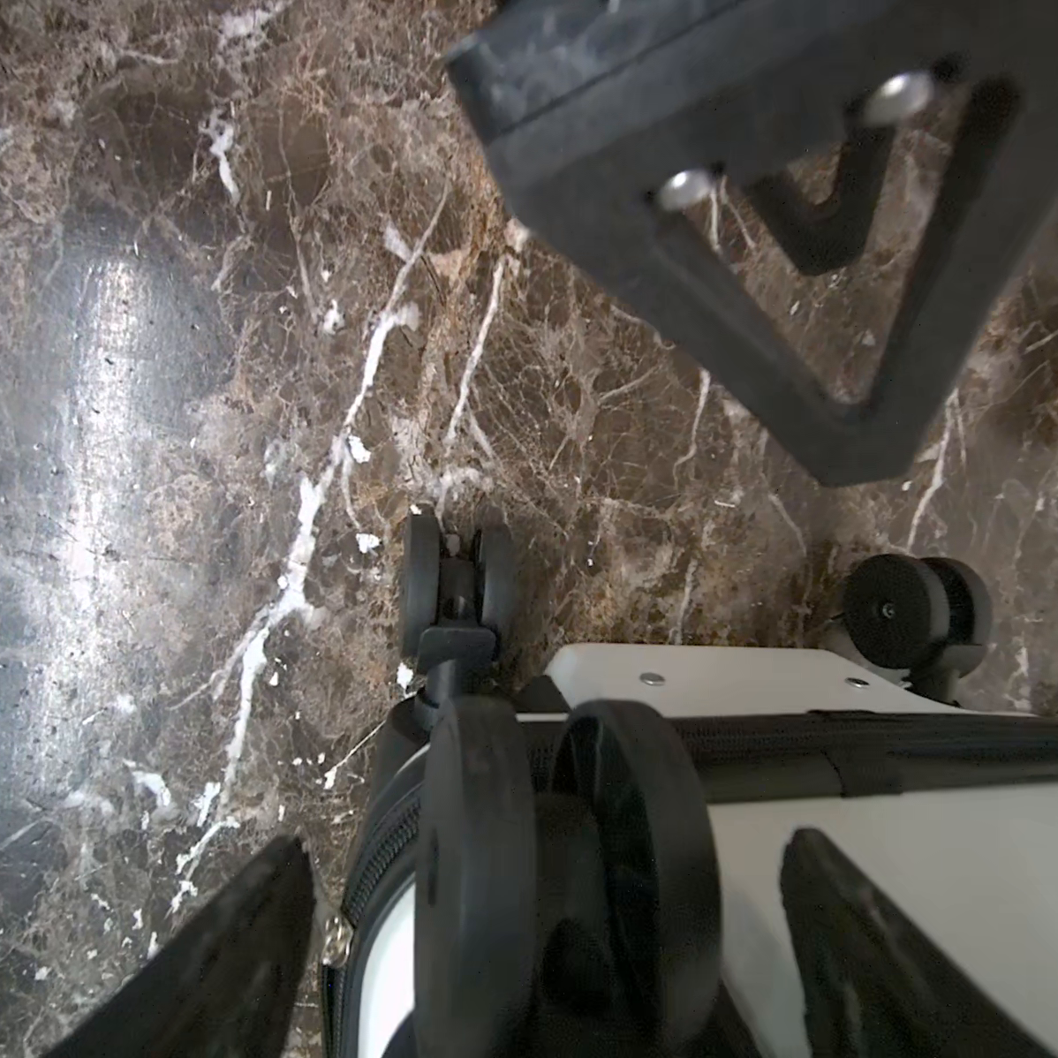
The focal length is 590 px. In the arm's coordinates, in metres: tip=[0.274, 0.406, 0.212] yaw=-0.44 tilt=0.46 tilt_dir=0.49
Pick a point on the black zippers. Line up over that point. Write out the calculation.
Black zippers: at (752, 744)
Going straight down, the gripper lands at: (444, 629)
Offset right in the image ≈ 0.086 m
Offset up in the image ≈ -0.021 m
Image right, in the arm's axes = (cos(yaw), sin(yaw)) = (cos(-0.44), sin(-0.44)) = (0.905, -0.426)
Image up, in the arm's axes = (-sin(yaw), cos(yaw)) = (0.426, 0.905)
Move = offset right × image right + offset up × image up = 0.086 × (0.905, -0.426) + (-0.021) × (0.426, 0.905) = (0.069, -0.056) m
Target = tip + move = (0.274, 0.406) + (0.069, -0.056) = (0.343, 0.350) m
Length of the move = √(0.069² + (-0.056)²) = 0.089 m
Lined up already (within 0.02 m)? 0.089 ≥ 0.02, so no
